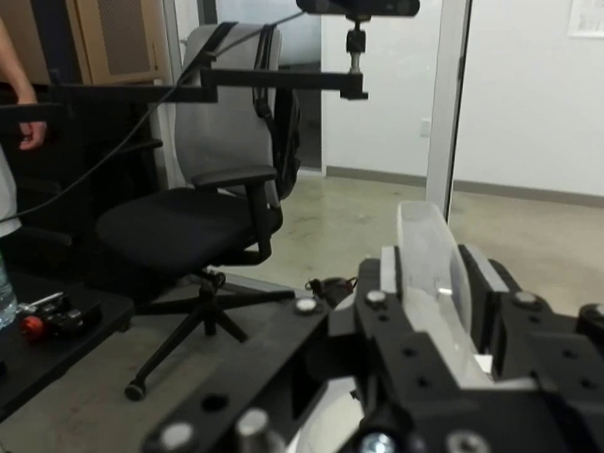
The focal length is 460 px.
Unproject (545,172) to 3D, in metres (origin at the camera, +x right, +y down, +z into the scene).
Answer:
(1.608, -0.356, 2.926)

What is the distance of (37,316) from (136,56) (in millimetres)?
1736

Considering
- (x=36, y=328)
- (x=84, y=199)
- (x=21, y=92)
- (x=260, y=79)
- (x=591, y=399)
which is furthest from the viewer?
(x=84, y=199)

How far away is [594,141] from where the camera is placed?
272.5 cm

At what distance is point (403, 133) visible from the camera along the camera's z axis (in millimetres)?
3171

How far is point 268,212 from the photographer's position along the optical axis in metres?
1.388

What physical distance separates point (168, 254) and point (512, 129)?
2521mm

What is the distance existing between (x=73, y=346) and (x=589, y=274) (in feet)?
7.196

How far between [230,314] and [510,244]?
1494 mm

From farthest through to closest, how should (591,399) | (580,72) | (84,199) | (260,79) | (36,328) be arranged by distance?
(580,72), (84,199), (260,79), (36,328), (591,399)

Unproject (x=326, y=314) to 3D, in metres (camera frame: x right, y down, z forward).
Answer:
(0.006, 0.022, 0.117)

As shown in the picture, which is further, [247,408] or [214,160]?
[214,160]

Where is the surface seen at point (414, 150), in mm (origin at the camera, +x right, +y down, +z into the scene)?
(788, -533, 3183)

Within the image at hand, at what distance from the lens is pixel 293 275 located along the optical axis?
208.0 centimetres

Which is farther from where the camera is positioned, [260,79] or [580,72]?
[580,72]

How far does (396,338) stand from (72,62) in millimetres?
1958

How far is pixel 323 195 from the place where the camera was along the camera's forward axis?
306.6 cm

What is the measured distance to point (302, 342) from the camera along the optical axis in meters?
0.106

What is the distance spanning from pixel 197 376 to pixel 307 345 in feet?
5.027

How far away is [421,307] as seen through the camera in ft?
0.456

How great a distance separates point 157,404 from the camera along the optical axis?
143.1cm

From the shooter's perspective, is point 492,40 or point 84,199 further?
point 492,40

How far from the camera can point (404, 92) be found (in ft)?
10.078
